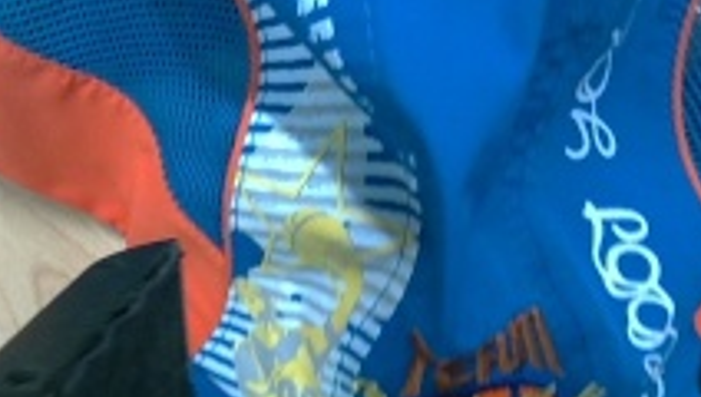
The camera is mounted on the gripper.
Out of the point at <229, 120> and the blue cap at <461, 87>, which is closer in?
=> the blue cap at <461, 87>
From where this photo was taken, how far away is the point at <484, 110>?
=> 4in
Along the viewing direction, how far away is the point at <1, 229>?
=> 8in
